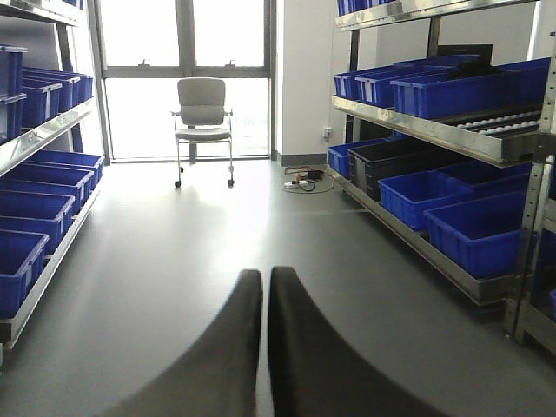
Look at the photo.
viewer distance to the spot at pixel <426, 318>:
6 ft.
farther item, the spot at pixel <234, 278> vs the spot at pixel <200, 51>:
The spot at pixel <200, 51>.
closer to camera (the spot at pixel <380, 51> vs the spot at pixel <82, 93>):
The spot at pixel <82, 93>.
